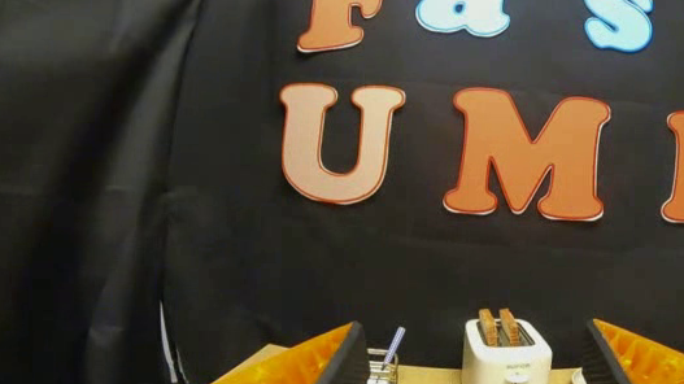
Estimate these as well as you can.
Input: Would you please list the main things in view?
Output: Toaster with bread, cut-out letters, black cloth, orange gripper fingers, wire rack
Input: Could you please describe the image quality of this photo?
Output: Slightly soft and low resolution
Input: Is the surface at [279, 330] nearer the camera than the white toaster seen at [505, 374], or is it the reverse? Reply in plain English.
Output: Of the surface at [279, 330] and the white toaster seen at [505, 374], the lower depth value goes to the white toaster seen at [505, 374].
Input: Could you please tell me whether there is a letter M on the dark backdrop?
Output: Yes, there is an orange letter M on the backdrop.
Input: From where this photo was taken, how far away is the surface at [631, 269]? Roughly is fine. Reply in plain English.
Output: In camera coordinates, the surface at [631, 269] has a depth of 73 cm.
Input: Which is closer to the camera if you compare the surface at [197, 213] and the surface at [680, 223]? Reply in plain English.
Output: Of the two, the surface at [197, 213] and the surface at [680, 223], the one nearest the camera is the surface at [680, 223].
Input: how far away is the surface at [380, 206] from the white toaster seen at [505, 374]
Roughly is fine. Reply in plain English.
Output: A string stretched from the white toaster seen at [505, 374] to the surface at [380, 206] would measure 46 cm.
